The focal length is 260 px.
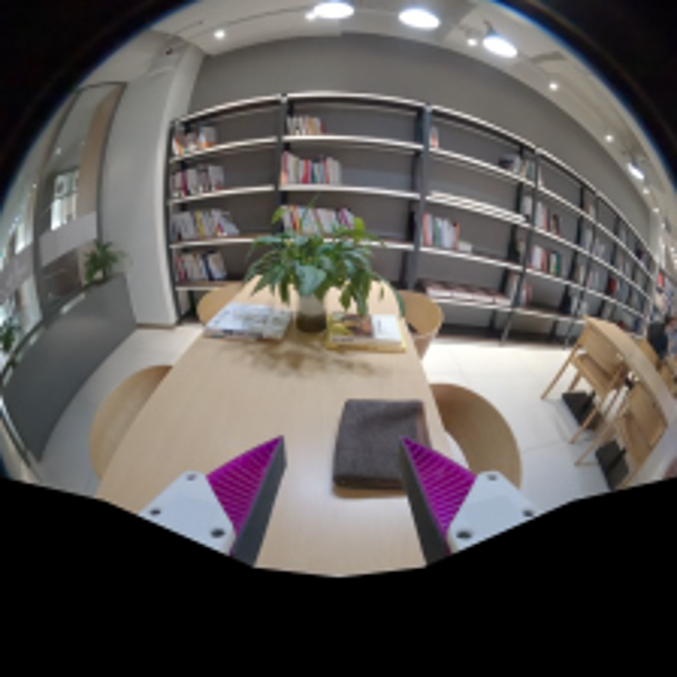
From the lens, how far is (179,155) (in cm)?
150.7

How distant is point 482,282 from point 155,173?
10.572 ft

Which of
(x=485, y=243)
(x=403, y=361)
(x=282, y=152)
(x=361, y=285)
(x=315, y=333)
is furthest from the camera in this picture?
(x=485, y=243)

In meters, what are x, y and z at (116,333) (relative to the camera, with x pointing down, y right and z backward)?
(-0.037, -2.219, -1.912)

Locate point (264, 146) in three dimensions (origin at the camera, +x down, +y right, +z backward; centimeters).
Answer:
(-156.6, -61.2, -167.9)

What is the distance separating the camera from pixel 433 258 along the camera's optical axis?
7.306ft

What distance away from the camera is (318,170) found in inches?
67.92

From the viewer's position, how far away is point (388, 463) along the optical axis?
385 mm

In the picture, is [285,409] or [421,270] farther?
[421,270]

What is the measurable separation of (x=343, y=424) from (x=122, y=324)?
270.6 cm

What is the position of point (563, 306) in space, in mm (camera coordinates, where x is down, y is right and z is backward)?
(-375, 2722, -2295)

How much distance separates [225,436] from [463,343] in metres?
2.334

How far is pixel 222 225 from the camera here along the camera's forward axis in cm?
193.4

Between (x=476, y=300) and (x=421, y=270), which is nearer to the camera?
(x=476, y=300)

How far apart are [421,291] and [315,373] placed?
1.794 m

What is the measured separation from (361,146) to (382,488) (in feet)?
7.185

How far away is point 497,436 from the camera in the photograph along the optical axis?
524 millimetres

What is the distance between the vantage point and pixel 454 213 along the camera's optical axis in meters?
1.976

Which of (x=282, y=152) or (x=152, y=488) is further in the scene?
(x=282, y=152)

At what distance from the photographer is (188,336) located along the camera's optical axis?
217.3 centimetres

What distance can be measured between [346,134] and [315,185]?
58.2 centimetres

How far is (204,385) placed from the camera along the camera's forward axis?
57.6cm

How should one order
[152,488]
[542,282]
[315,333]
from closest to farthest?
[152,488] → [315,333] → [542,282]
